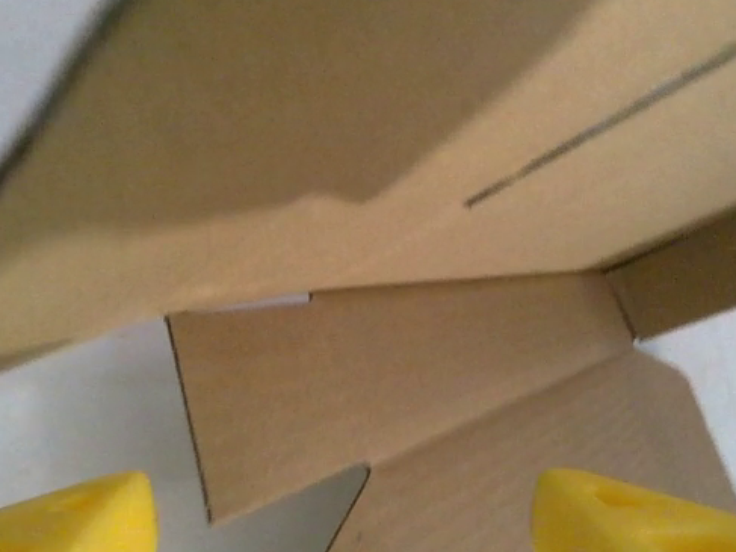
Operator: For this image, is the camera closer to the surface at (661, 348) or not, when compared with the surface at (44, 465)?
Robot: nope
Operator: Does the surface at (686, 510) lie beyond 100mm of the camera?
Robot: nope
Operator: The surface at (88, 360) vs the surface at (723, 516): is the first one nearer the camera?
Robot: nope
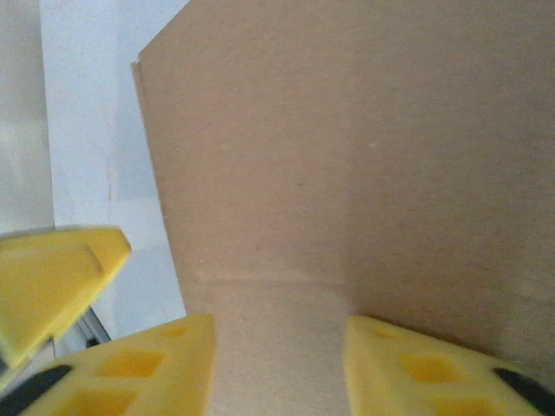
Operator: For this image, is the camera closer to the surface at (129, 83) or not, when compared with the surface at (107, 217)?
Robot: yep
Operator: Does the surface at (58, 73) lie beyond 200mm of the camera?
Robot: yep
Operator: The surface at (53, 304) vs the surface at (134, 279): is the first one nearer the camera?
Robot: yep
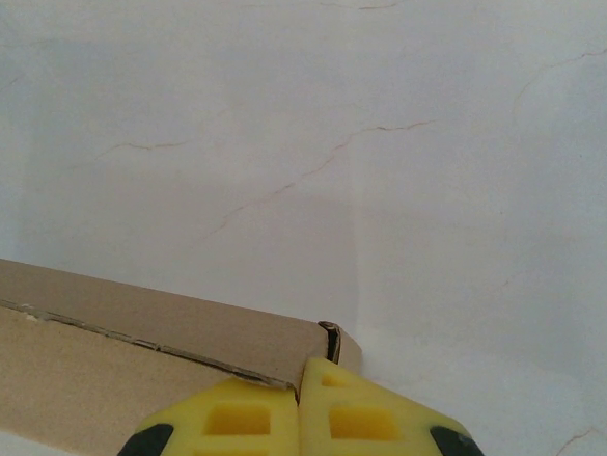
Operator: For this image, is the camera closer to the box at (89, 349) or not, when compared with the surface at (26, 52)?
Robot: yep
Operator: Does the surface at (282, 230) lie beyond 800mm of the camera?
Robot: nope
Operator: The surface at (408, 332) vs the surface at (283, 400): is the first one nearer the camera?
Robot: nope
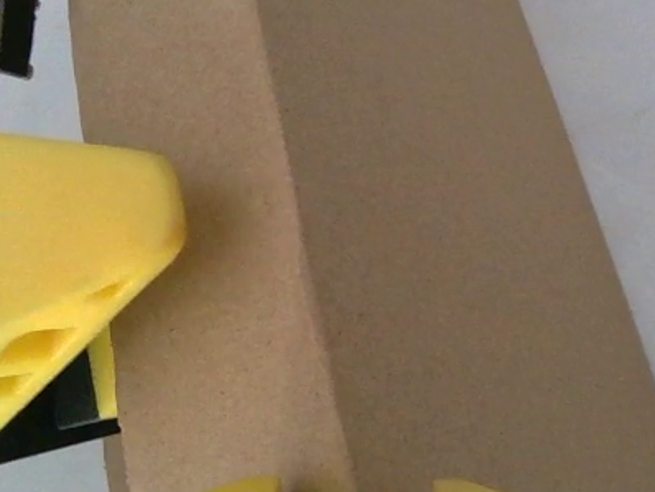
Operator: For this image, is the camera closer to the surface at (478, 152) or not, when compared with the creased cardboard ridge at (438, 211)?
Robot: nope
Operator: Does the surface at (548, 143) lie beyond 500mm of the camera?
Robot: nope
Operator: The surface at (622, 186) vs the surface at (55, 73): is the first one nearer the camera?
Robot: yep
